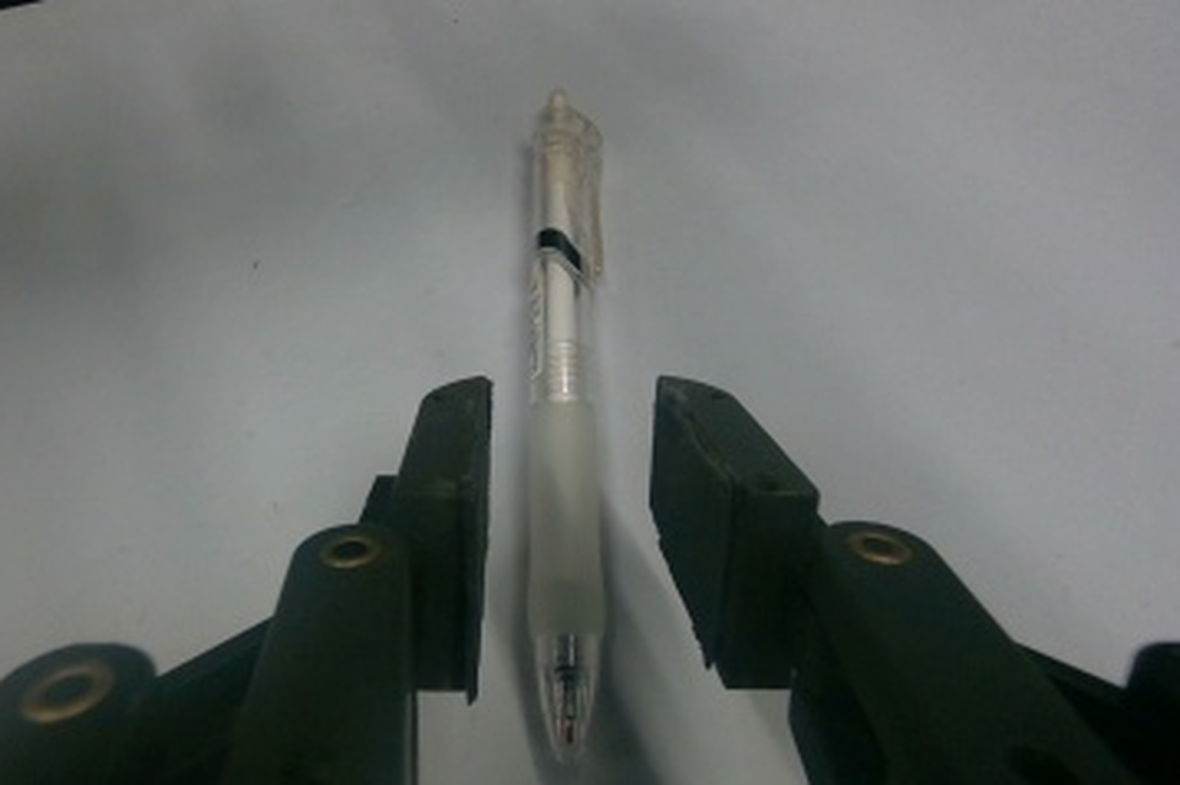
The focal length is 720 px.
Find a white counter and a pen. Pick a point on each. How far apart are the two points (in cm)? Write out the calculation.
White counter: at (964, 199), depth ~ 16.0 cm
Pen: at (561, 410), depth ~ 12.5 cm
Gap in the image plane ~ 10.4 cm
Depth gap = 16.0 - 12.5 = 3.5 cm
Total distance = sqrt(gap in the image plane**2 + depth gap**2) = sqrt(10.4**2 + 3.5**2) = 11.0 cm
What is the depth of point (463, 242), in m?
0.159
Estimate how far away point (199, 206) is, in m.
0.171
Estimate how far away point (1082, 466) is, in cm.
12.2
